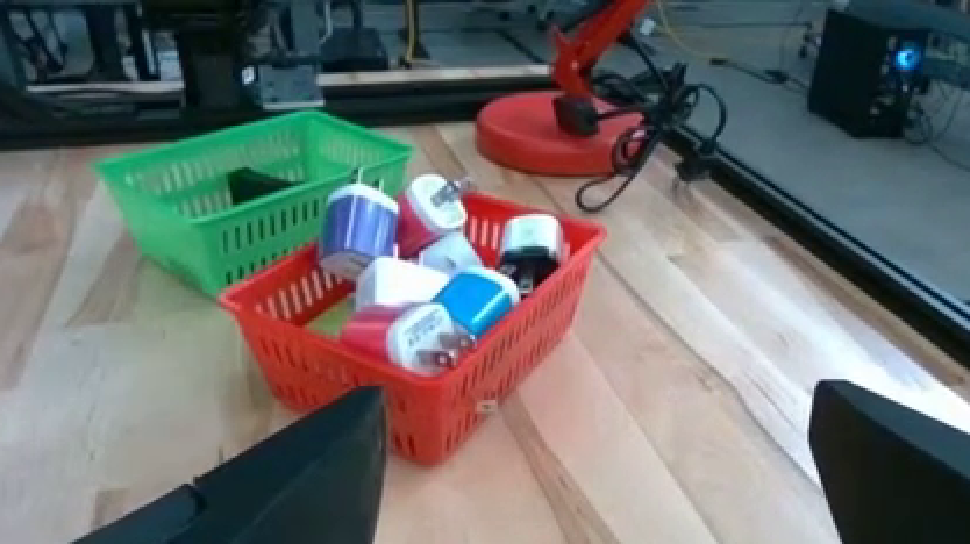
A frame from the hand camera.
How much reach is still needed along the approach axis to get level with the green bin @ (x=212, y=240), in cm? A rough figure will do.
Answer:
Along the tool axis, the green bin @ (x=212, y=240) sits beyond the tool tip by 27 cm.
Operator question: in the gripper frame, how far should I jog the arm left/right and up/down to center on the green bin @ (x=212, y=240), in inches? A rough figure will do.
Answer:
Aligning the claw with the green bin @ (x=212, y=240) in the gripper frame takes 7 in to the left and 2 in down.
